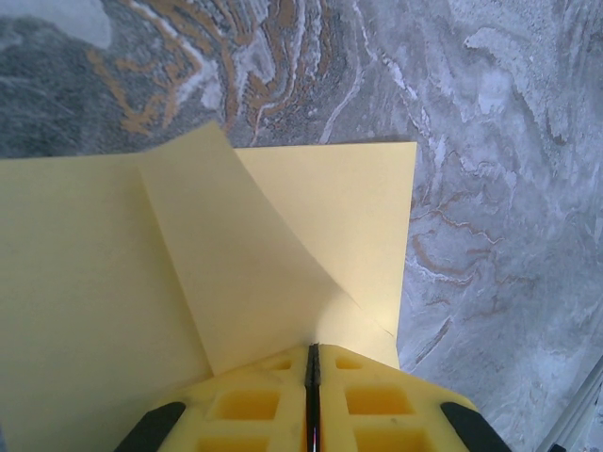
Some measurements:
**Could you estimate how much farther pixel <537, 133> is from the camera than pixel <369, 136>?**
Roughly 7.1 cm

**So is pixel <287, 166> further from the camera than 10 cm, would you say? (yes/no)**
No

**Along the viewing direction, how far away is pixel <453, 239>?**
Roughly 13.2 cm

